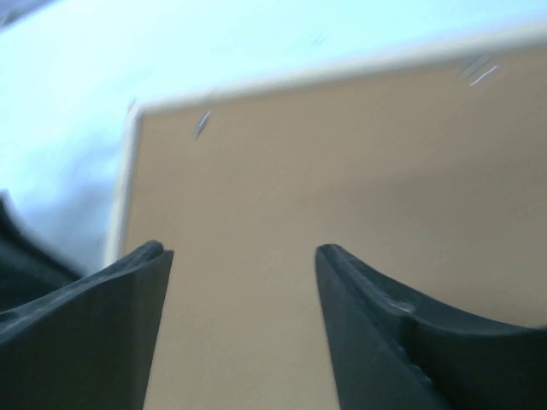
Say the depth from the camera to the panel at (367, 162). 289 millimeters.
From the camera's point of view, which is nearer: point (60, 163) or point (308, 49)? Point (308, 49).
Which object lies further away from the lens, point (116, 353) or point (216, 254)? Point (216, 254).
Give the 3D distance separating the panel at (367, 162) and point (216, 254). 149 millimeters.
